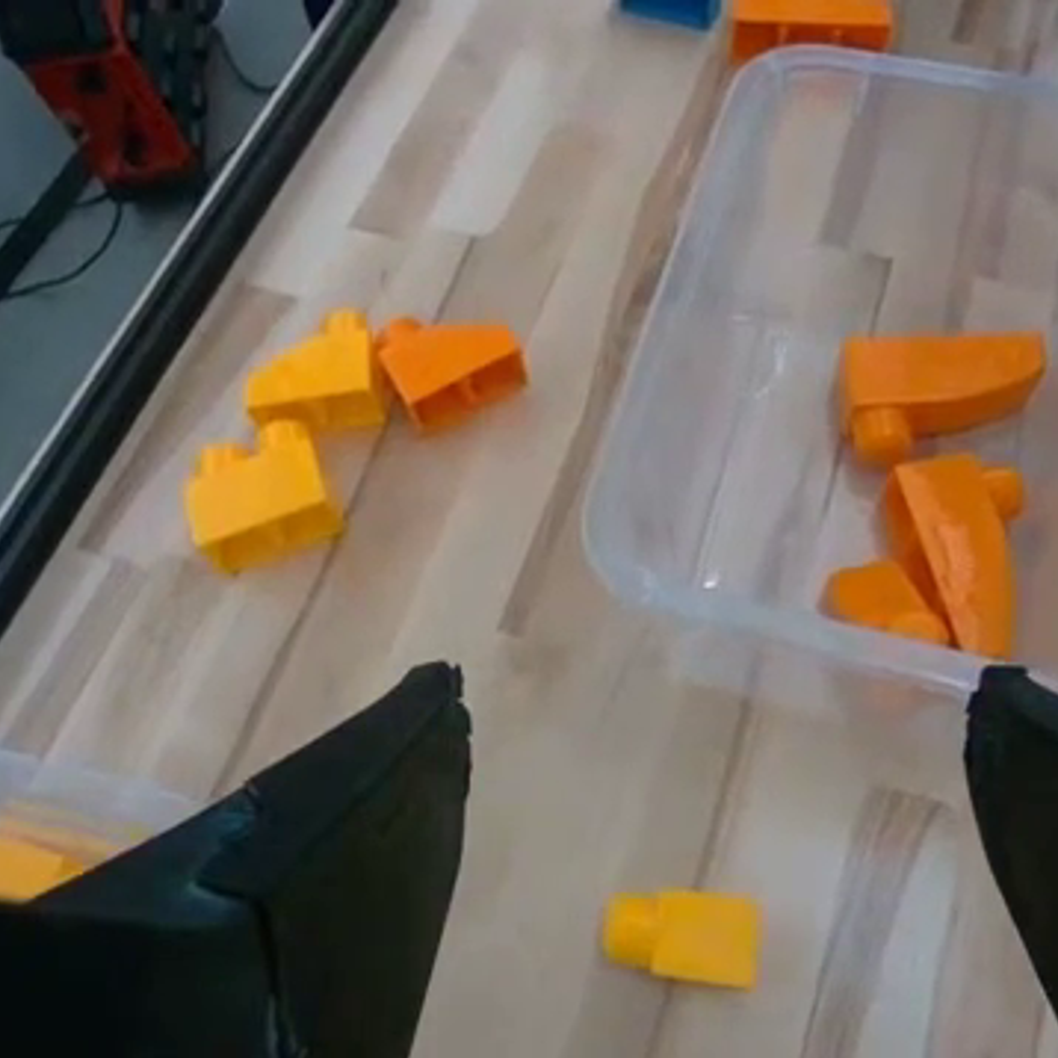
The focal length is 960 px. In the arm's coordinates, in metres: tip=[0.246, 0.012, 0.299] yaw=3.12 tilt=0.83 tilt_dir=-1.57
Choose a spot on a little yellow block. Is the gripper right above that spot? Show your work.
Little yellow block: at (681, 938)
Going straight down, the gripper lands at: (686, 934)
Offset right in the picture: about -0.002 m
Offset up in the picture: about -0.001 m
Picture right, in the arm's axes = (cos(yaw), sin(yaw)) = (cos(3.12), sin(3.12)) = (-1.000, 0.022)
Picture up, in the arm's axes = (-sin(yaw), cos(yaw)) = (-0.022, -1.000)
Move = offset right * picture right + offset up * picture up = -0.002 * (-1.000, 0.022) + (-0.001) * (-0.022, -1.000) = (0.002, 0.001) m
New position = tip + move = (0.246, 0.012) + (0.002, 0.001) = (0.248, 0.013) m
Distance to move = sqrt(0.002^2 + 0.001^2) = 0.002 m
Lined up (within 0.02 m)? 0.002 < 0.02, so yes
